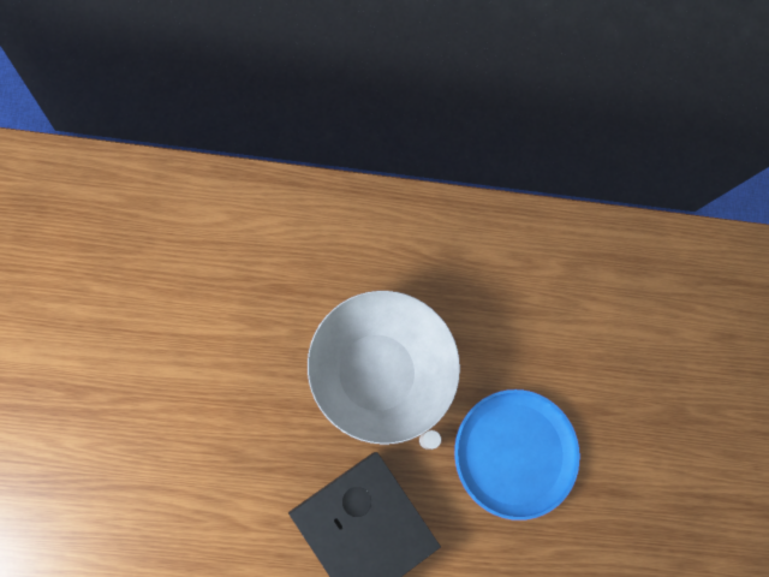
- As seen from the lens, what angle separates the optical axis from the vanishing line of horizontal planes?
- ~76°
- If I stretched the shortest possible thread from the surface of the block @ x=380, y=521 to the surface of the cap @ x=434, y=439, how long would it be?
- ~4.6 cm
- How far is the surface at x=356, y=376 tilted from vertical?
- ~90°
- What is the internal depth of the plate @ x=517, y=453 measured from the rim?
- ~1.1 cm
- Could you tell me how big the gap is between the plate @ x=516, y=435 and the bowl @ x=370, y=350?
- ~4.6 cm
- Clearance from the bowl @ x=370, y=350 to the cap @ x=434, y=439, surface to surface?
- ~2.1 cm
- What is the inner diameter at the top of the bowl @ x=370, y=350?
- ~14.9 cm
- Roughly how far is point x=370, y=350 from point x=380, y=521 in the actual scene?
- ~17.5 cm
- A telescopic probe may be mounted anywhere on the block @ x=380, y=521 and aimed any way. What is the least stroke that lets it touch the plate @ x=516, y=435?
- ~5.6 cm
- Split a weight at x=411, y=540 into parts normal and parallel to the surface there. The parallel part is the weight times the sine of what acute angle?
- ~0°
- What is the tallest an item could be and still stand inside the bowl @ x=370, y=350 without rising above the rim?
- ~6.0 cm
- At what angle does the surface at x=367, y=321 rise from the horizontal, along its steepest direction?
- ~52°
